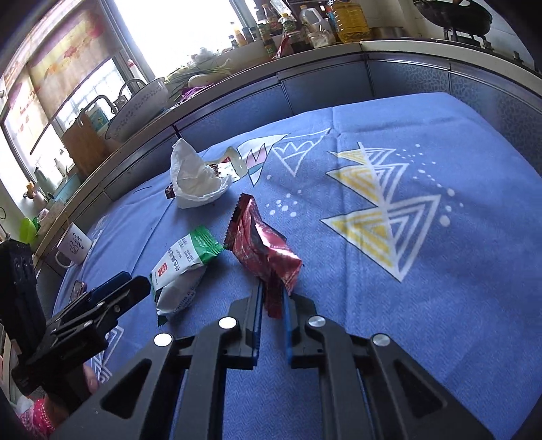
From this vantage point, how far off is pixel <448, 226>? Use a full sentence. The distance from the camera to pixel <448, 226> is 0.101 m.
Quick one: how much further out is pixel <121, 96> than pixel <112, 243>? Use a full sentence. Subtracting the depth of pixel <112, 243> from that of pixel <121, 96> gives 0.405 m.
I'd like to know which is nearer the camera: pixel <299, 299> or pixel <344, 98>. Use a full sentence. When pixel <299, 299> and pixel <344, 98> are compared by distance to the camera, the closer is pixel <299, 299>.
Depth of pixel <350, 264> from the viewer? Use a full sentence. Measured from the camera, pixel <350, 264> is 0.130 m away.
